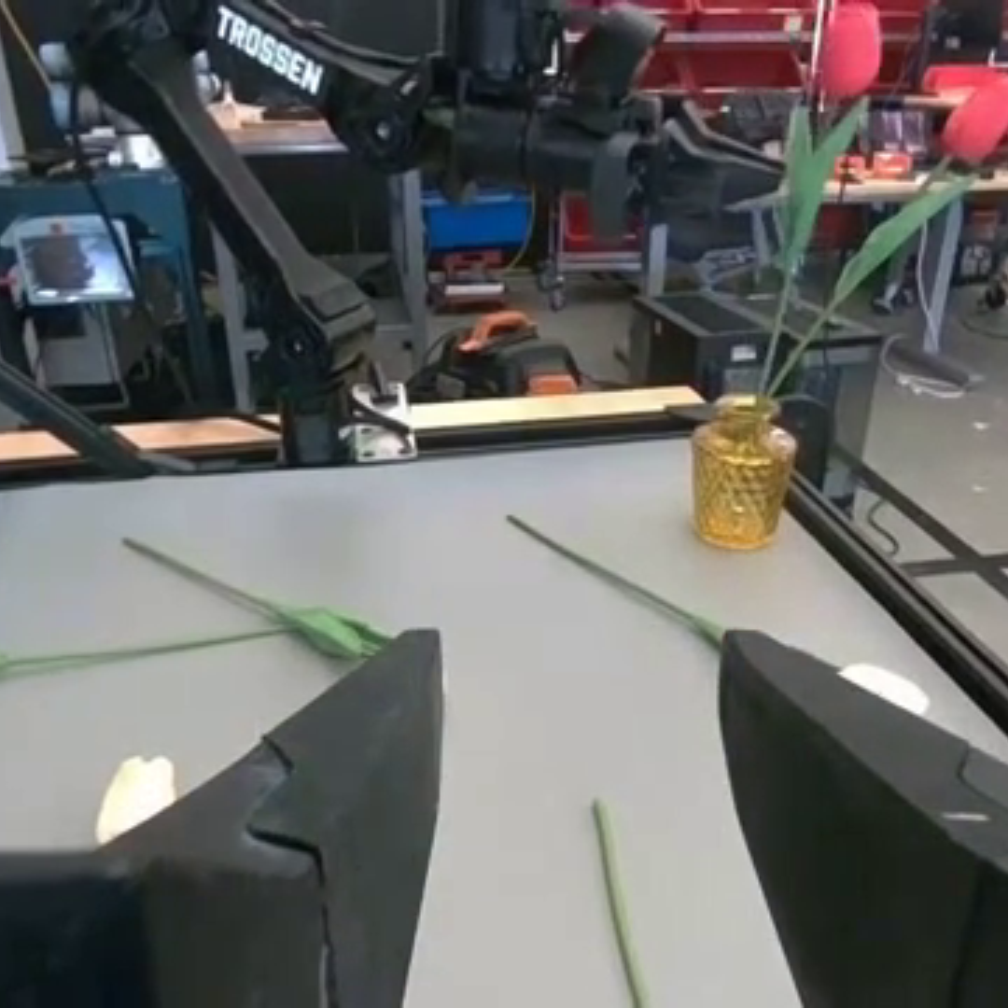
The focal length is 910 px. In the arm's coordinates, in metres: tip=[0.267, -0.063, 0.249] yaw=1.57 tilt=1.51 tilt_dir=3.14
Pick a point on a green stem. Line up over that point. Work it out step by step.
Green stem: at (600, 813)
Going straight down, the gripper lands: below the picture
Offset right in the picture ~ 0.027 m
Offset up in the picture ~ 0.236 m
Picture right, in the arm's axes = (cos(yaw), sin(yaw)) = (cos(1.57), sin(1.57)) = (0.001, 1.000)
Picture up, in the arm's axes = (-sin(yaw), cos(yaw)) = (-1.000, 0.001)
Move = offset right * picture right + offset up * picture up = 0.027 * (0.001, 1.000) + 0.236 * (-1.000, 0.001) = (-0.236, 0.027) m
Target = tip + move = (0.267, -0.063) + (-0.236, 0.027) = (0.031, -0.036) m
Length of the move = sqrt((-0.236)**2 + 0.027**2) = 0.238 m
Lined up before the move (within 0.02 m)? 0.238 >= 0.02, so no
